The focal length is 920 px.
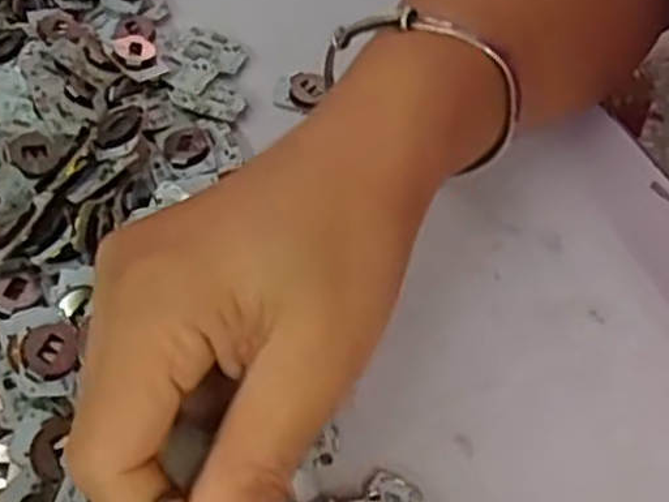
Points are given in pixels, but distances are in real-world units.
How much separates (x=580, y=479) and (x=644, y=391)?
0.04 metres

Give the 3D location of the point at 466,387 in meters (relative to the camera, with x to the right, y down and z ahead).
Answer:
(0.044, 0.046, 0.321)

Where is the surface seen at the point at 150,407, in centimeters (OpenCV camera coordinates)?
(-4.3, 3.6, 21.6)

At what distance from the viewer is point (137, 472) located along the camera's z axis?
21.8cm

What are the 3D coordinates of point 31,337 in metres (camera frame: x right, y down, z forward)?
(-0.099, 0.028, 0.297)

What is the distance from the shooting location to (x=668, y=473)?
0.31m

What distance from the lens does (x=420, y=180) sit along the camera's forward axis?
254 mm

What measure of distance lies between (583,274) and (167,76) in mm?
179

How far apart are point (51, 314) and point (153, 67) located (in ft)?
0.38

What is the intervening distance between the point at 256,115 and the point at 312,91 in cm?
2.6

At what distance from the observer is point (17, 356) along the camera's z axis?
297 mm

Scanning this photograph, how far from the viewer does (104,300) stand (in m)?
0.22

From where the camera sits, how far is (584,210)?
35.5cm

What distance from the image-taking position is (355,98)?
0.27 metres

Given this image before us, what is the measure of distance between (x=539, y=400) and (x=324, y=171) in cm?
12.8

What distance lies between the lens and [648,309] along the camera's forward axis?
0.34 meters

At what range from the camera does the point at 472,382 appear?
322 mm

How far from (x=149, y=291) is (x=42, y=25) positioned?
0.651ft
